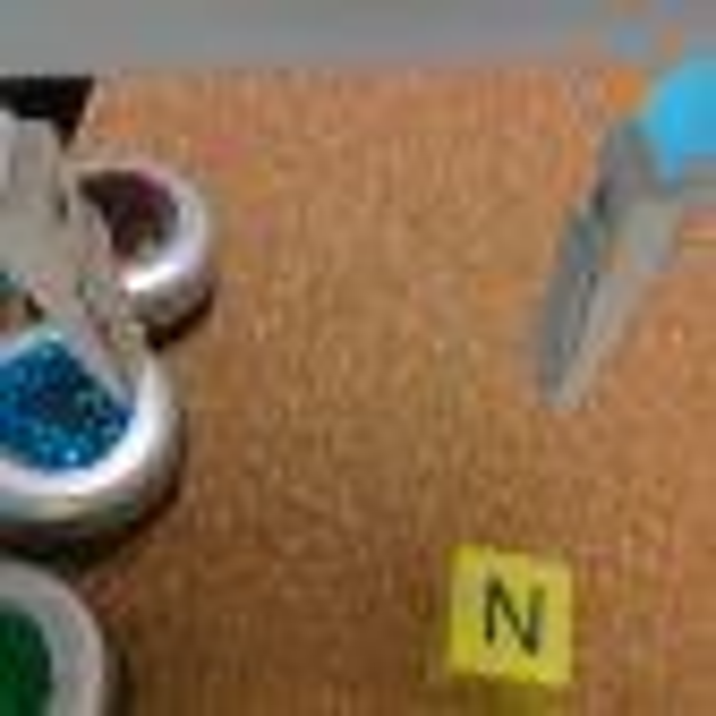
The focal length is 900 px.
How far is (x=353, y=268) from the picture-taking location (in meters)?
0.355

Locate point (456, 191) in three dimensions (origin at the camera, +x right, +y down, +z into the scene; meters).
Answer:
(0.038, -0.071, 0.382)

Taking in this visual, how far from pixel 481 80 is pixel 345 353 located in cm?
16.2

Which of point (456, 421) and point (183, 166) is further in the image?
point (183, 166)

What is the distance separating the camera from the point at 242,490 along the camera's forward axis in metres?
0.302

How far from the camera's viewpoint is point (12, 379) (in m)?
0.261

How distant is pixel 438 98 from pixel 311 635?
246mm

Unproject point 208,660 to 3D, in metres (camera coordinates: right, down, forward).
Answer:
(-0.048, 0.091, 0.272)

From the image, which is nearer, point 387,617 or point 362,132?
point 387,617

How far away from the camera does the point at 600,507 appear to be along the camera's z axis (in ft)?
1.034

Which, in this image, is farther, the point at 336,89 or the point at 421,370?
the point at 336,89

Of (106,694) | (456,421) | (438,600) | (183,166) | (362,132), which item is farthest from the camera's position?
(362,132)

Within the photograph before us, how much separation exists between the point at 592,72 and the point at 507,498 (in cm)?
22.5

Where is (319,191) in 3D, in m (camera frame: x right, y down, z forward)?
(-0.019, -0.070, 0.372)

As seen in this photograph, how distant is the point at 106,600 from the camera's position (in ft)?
0.909

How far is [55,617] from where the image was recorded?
0.239 meters

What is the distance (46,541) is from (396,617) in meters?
0.109

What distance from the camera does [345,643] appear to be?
0.280 metres

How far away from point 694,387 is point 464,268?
0.100 metres

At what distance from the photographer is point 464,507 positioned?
0.309 metres

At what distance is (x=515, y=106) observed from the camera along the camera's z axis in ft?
1.346

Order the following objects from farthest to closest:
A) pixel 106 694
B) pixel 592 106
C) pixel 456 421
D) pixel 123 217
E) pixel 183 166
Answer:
pixel 592 106, pixel 183 166, pixel 456 421, pixel 123 217, pixel 106 694

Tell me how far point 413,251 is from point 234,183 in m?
0.078
